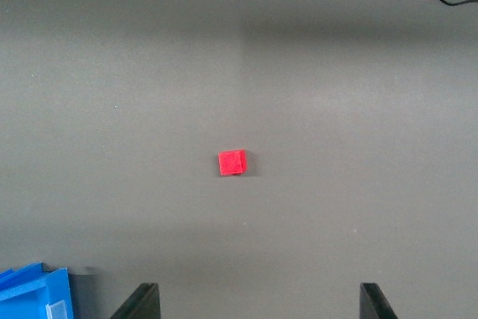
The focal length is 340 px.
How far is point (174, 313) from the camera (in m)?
0.61
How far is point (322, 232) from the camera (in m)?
0.59
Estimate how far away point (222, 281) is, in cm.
60.5
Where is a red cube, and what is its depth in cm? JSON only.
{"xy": [232, 163], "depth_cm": 55.1}
